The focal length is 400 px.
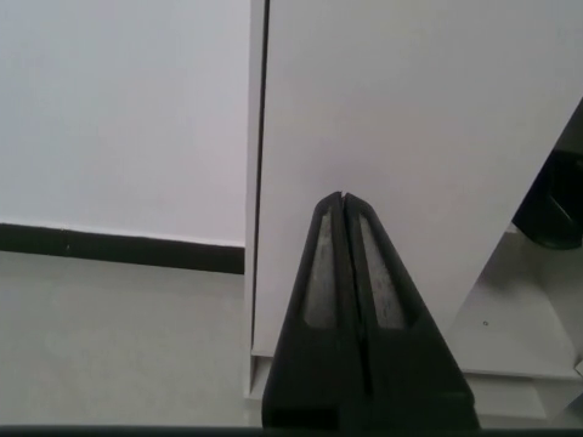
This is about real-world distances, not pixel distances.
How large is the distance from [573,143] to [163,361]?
67.7 centimetres

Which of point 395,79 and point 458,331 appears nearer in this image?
point 395,79

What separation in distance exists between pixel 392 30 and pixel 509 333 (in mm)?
481

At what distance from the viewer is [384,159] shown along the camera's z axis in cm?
29.5

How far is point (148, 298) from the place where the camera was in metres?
0.684

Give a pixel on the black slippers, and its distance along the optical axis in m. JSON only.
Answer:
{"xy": [581, 199], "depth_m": 0.460}

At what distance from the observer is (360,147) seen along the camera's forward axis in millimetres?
288

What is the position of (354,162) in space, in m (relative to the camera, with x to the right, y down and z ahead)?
(0.047, -0.042, 0.297)

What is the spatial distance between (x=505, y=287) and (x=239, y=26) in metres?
0.536

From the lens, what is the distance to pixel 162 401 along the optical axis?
1.836 feet

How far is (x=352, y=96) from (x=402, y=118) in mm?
39

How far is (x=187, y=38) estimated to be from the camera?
498 millimetres

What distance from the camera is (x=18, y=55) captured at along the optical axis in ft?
1.729

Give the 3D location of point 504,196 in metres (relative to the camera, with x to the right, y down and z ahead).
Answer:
(0.173, -0.018, 0.317)

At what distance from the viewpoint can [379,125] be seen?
0.278 m

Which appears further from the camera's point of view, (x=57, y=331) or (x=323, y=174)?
(x=57, y=331)

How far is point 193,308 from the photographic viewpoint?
2.212ft

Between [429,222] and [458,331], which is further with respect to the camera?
[458,331]
